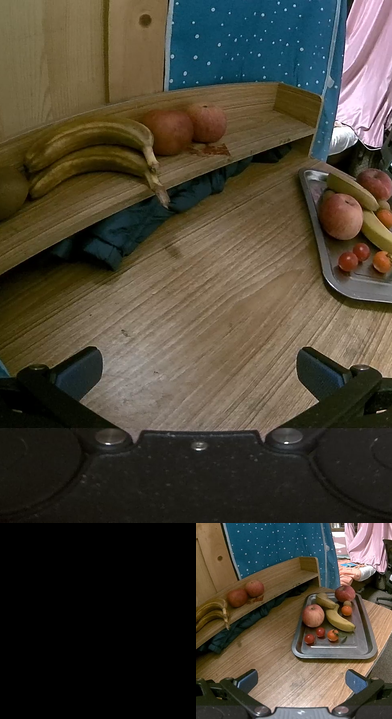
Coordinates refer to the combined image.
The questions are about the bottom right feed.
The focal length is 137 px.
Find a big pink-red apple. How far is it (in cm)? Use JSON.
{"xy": [312, 615], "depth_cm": 35.2}
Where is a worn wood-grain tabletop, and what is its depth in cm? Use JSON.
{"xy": [273, 672], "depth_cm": 30.0}
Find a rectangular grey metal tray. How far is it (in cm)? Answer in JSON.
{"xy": [367, 636], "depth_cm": 32.0}
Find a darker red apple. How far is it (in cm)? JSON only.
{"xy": [345, 593], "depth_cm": 41.2}
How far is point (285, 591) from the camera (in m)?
0.462
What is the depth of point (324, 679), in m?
0.266
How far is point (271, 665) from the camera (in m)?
0.314
